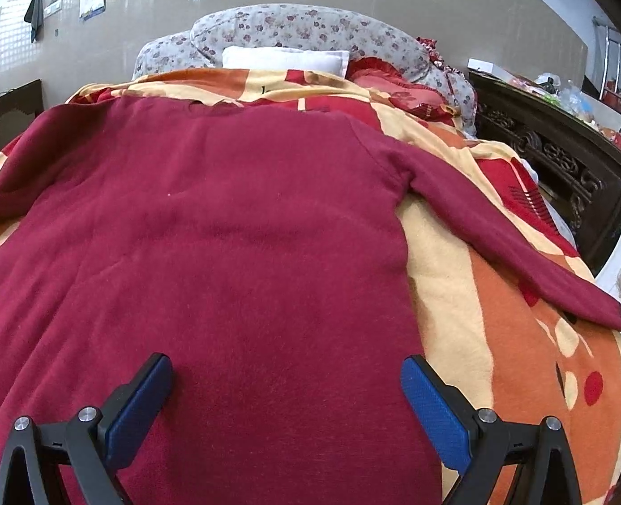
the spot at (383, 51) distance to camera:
75.9 cm.
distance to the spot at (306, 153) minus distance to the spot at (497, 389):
10.4 cm.
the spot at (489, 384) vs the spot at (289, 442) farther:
The spot at (489, 384).
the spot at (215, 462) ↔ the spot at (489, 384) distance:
14.9 cm.
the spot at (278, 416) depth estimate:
9.5 cm.
